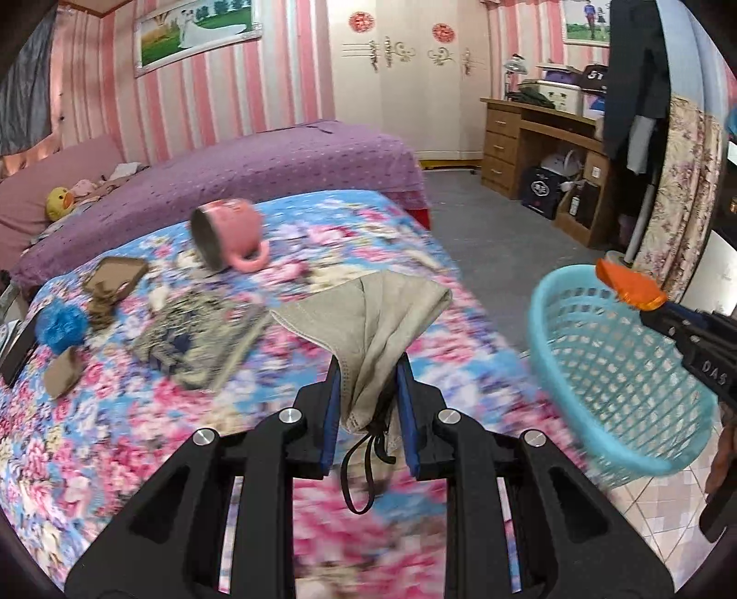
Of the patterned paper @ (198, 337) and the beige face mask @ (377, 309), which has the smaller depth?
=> beige face mask
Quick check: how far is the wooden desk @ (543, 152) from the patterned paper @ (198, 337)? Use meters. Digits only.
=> 2.261
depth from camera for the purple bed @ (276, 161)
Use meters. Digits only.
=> 0.860
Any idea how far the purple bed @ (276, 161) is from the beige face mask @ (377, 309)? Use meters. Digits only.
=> 0.917
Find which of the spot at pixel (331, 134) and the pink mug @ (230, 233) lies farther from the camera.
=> spot at pixel (331, 134)
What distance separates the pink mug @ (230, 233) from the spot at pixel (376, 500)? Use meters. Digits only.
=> 0.264
